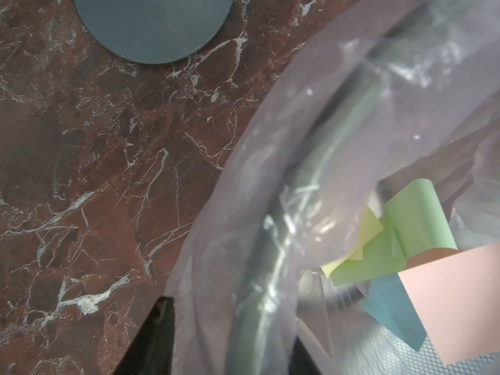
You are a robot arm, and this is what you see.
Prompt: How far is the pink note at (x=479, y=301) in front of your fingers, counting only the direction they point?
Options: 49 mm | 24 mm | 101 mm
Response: 49 mm

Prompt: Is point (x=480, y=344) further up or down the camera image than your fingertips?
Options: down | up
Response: down

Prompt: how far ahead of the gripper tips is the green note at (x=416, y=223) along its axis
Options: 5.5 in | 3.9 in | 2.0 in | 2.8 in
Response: 3.9 in

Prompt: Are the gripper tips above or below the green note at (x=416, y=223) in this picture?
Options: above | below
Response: below

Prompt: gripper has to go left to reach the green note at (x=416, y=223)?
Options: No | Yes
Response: No

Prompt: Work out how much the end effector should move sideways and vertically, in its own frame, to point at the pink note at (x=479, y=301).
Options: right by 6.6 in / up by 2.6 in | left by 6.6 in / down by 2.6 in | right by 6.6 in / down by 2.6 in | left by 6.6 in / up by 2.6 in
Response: right by 6.6 in / down by 2.6 in

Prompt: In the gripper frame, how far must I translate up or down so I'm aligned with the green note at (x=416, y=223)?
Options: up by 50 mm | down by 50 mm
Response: down by 50 mm

